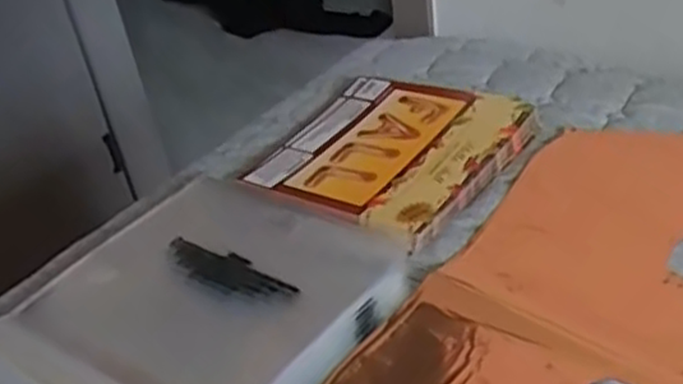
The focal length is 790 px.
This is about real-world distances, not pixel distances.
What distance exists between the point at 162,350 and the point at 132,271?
8.4 cm

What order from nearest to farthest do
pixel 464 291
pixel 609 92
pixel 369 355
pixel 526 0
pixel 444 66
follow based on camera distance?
pixel 369 355, pixel 464 291, pixel 609 92, pixel 444 66, pixel 526 0

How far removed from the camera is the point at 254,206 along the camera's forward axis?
0.597 m

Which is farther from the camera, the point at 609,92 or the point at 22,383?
the point at 609,92

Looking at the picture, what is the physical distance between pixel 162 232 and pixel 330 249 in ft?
0.429

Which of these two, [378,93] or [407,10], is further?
[407,10]

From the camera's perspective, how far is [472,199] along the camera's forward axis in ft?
1.928

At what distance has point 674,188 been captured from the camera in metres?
0.560

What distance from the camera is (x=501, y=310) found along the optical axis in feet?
1.614

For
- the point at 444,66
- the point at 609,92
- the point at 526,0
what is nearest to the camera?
the point at 609,92

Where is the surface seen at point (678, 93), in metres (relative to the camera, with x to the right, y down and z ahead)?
(0.293, -0.086, 0.674)

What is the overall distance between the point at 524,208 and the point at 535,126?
113 millimetres

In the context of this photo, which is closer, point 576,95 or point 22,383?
point 22,383

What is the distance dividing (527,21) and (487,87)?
0.410 metres

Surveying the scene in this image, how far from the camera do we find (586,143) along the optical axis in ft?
2.033

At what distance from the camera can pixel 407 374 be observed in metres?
0.443

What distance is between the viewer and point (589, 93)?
0.691 meters

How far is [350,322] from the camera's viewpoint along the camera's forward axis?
19.06 inches

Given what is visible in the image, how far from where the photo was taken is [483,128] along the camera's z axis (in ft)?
2.126

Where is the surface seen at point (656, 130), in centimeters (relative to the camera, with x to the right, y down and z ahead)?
(25.9, -5.0, 63.6)

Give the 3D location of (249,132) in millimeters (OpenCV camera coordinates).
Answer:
(-84, -55, 725)

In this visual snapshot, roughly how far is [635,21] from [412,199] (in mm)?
681

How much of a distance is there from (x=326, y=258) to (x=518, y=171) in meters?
0.181
